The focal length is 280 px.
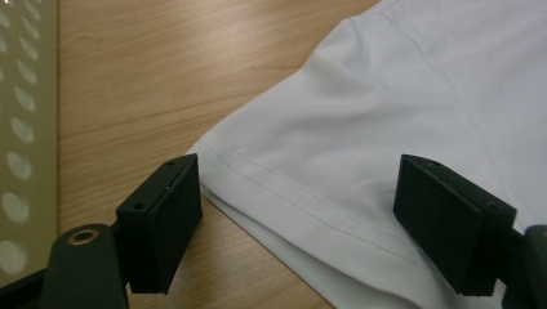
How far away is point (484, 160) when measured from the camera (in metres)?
0.113

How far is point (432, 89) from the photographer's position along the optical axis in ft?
0.435

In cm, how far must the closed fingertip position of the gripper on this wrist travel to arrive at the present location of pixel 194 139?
4.6

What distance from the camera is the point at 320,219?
0.102 meters

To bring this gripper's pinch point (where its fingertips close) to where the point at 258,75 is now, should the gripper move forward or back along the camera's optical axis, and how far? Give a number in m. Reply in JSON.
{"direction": "forward", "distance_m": 0.026}

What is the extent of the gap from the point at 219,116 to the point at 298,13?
3.33 inches

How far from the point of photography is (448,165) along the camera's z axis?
112 mm

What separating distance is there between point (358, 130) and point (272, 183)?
44mm

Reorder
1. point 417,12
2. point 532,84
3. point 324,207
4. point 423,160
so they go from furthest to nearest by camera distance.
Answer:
point 417,12 → point 532,84 → point 324,207 → point 423,160

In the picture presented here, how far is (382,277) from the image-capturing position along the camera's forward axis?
0.092 m

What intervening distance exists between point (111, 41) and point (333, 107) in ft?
0.413

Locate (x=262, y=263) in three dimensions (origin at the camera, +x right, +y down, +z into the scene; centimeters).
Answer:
(-0.4, 3.7, 9.5)

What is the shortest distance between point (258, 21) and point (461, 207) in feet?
0.461

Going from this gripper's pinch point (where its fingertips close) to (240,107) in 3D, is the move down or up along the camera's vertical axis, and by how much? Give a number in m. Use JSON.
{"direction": "up", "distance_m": 0.029}

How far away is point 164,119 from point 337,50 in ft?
0.307

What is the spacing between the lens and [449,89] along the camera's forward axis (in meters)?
0.132

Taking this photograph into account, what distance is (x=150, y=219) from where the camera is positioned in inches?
2.42

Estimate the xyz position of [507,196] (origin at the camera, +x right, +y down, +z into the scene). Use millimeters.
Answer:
(89, 16, 105)

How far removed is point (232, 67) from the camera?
0.466 ft

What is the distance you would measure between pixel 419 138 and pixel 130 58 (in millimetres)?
146

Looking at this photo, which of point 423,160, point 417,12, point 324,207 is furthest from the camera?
point 417,12

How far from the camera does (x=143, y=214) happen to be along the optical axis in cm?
6.1

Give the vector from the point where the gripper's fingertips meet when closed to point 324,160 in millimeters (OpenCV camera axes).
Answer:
(11, -5, 1)

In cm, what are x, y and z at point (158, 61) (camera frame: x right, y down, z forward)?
(-6.0, -4.9, 14.5)

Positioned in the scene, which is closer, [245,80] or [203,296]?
[203,296]

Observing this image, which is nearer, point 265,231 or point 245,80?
point 265,231
